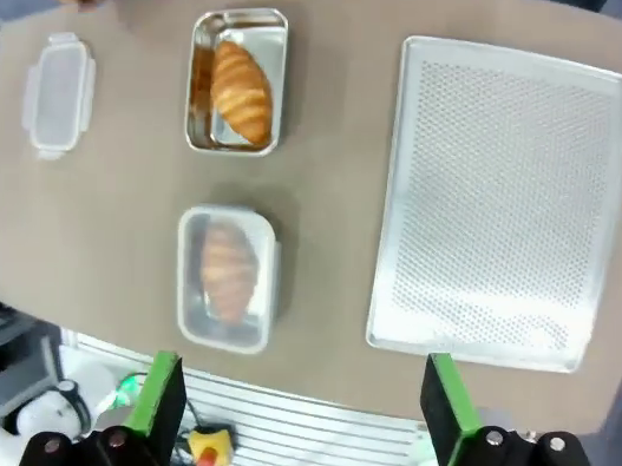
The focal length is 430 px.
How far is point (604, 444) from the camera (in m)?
1.36
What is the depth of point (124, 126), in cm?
60.4
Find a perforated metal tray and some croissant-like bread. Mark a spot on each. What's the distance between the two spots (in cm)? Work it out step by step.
Perforated metal tray: at (510, 146), depth: about 48.0 cm
Croissant-like bread: at (240, 89), depth: about 50.3 cm
Gap in the image plane: about 34.1 cm
Depth gap = 50.3 - 48.0 = 2.3 cm
Total distance = sqrt(gap in the image plane^2 + depth gap^2) = sqrt(34.1^2 + 2.3^2) = 34.2 cm
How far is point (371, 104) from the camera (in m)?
0.51
